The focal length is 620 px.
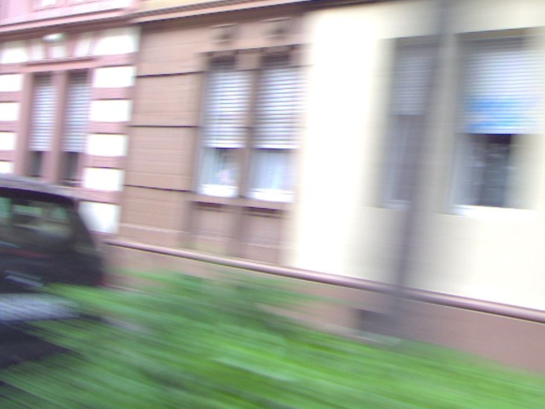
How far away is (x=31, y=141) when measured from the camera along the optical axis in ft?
41.7

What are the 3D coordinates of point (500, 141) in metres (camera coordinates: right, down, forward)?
(2.53, -0.69, 6.66)

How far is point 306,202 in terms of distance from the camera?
25.9ft

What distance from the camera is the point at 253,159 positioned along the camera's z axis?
28.9 feet

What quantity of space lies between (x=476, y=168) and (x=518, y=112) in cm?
84

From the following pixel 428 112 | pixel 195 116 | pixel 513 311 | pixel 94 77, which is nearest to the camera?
pixel 428 112

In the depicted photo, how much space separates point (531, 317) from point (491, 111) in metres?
2.19

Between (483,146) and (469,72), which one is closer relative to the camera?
(469,72)

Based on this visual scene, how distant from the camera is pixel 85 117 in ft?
38.1

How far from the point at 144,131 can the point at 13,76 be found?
3.93 meters

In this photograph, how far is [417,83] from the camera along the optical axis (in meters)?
2.67

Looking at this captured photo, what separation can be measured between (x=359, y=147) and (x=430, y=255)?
15.9 feet

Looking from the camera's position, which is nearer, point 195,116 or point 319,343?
point 319,343

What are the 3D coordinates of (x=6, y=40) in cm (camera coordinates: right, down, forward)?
(-477, -288, 1306)

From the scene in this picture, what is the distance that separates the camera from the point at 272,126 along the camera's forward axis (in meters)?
8.72

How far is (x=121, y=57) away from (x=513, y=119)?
664cm

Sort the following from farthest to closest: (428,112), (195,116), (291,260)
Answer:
(195,116) > (291,260) > (428,112)

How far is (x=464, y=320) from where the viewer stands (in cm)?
614

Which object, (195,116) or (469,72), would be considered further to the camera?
(195,116)

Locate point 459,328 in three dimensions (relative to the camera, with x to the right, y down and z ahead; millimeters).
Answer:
(1932, 1232, 6154)

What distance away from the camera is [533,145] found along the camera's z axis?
5.93 metres

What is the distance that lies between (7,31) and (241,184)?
6360mm

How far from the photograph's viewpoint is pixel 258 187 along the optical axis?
350 inches
